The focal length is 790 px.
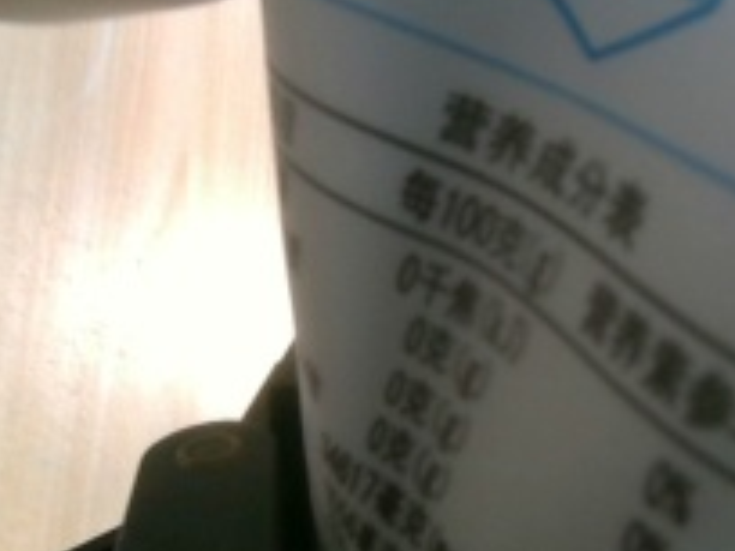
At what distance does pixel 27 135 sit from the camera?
7.52 inches

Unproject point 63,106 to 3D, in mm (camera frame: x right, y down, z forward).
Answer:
(-71, -41, 201)

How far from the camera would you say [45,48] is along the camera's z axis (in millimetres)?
195

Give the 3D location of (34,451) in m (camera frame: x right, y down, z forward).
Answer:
(-0.074, 0.040, 0.195)

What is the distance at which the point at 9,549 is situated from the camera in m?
0.189

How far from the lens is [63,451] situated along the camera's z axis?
0.204 metres

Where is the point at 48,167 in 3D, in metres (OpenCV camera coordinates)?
(-0.073, -0.025, 0.197)

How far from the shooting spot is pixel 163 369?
24.2cm

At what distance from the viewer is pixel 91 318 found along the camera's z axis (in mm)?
213

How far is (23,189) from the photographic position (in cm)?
19.0

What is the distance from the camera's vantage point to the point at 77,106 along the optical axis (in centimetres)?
20.5

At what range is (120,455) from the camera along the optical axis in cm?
22.4

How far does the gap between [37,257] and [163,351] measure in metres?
0.056
